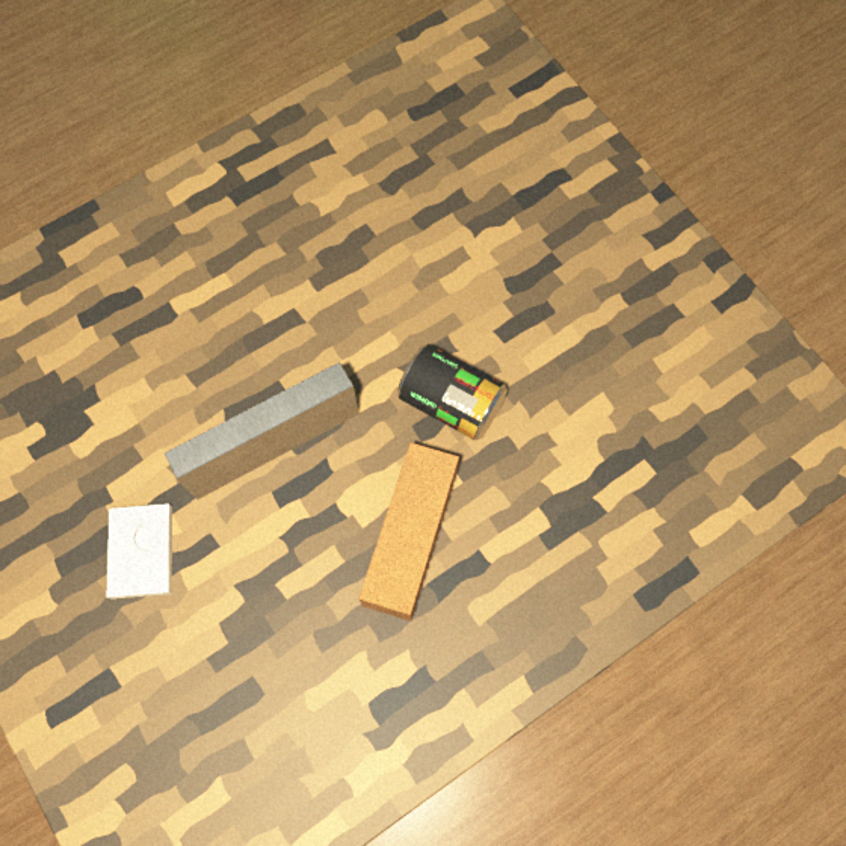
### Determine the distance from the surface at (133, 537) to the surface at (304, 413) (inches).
9.6

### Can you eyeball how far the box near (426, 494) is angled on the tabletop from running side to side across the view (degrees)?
73

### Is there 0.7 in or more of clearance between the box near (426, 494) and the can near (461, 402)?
yes

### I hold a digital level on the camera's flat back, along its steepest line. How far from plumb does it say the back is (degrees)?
71

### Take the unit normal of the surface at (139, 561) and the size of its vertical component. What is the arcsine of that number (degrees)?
90

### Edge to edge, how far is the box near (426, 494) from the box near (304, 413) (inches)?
3.3

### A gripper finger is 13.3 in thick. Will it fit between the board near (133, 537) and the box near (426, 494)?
no

